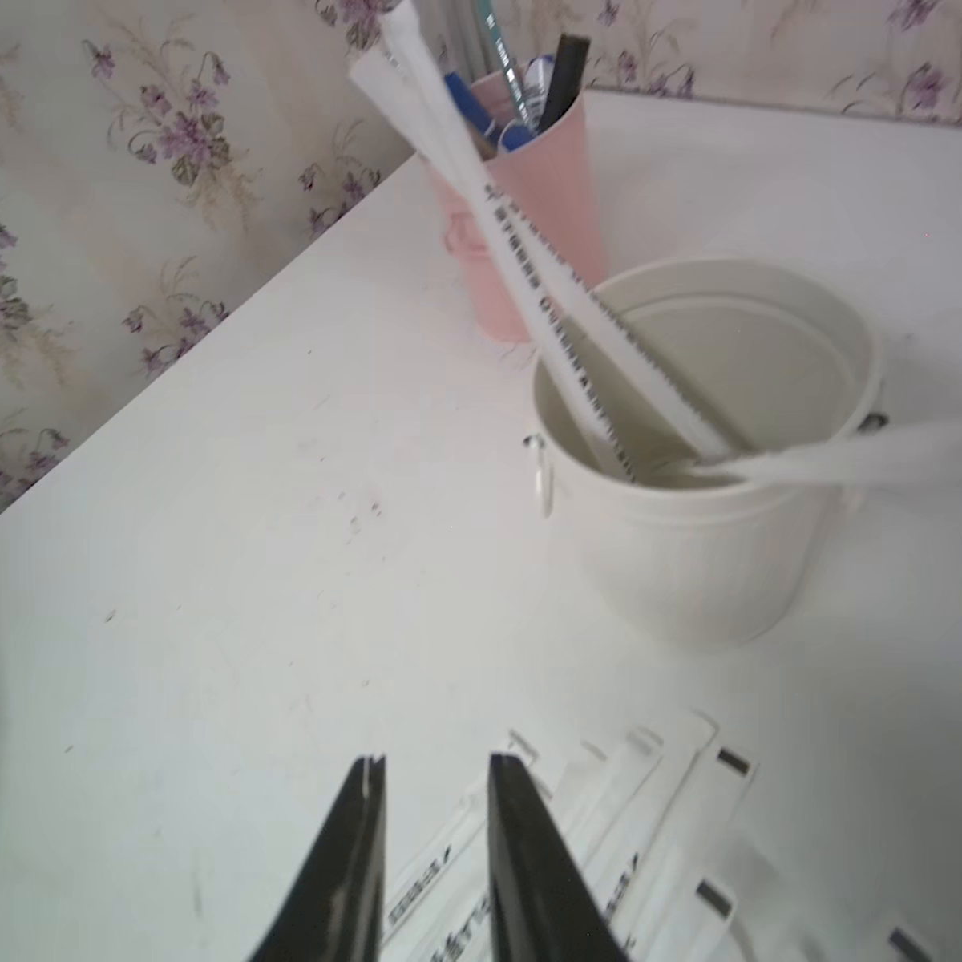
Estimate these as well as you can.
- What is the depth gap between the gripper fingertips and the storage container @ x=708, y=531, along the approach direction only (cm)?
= 6.8
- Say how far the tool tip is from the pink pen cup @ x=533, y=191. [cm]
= 27.0
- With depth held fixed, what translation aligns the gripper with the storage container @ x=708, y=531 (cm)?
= 7.9 right; 0.7 up
